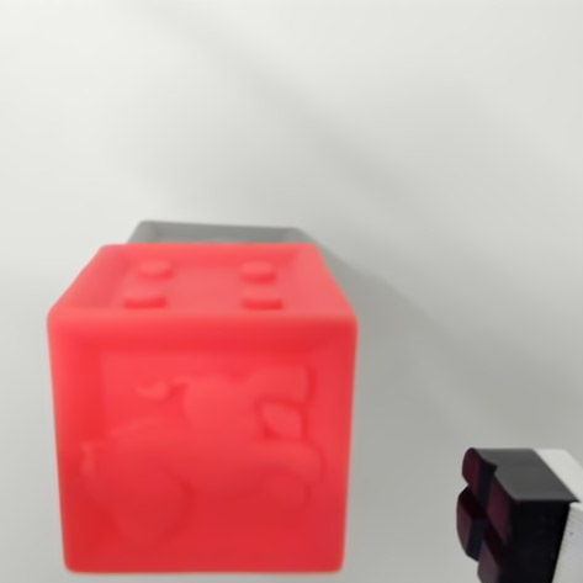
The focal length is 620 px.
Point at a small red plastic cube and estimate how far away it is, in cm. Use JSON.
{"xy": [205, 356], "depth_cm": 10.9}
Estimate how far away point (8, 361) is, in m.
0.22
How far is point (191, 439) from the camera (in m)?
0.11
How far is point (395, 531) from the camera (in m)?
0.24
